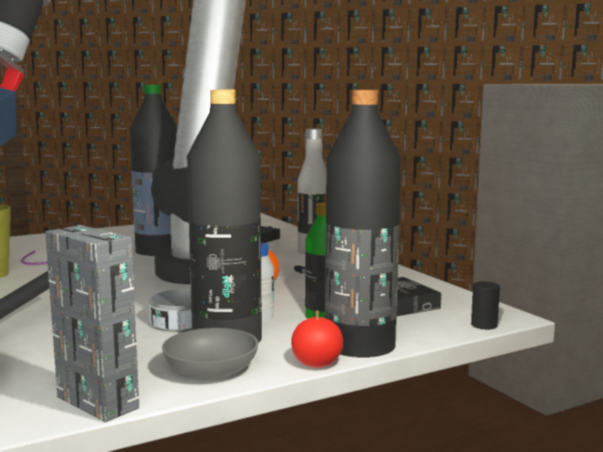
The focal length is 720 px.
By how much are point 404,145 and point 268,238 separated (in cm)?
200.5

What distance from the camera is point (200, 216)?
84.7 cm

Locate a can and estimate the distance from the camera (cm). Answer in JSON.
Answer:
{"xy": [171, 311], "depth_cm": 93.0}

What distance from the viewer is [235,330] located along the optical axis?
85.4 centimetres

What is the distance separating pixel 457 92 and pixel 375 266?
2533 millimetres

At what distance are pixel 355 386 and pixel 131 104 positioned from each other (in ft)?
10.56

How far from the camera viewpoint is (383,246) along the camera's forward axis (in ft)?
2.73

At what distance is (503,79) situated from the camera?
3129 mm

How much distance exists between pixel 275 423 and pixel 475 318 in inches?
69.24

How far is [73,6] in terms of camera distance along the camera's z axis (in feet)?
12.46

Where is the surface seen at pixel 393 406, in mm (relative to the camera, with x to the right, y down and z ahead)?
(346, 679, 2714)

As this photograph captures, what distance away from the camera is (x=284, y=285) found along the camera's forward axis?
3.761 feet

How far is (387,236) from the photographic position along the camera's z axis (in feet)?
2.73

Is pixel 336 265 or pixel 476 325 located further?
pixel 476 325

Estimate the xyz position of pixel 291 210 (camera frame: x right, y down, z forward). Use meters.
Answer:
(-0.049, -0.077, 3.592)

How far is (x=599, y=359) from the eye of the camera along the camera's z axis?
8.941 ft

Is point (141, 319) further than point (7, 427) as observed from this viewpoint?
Yes
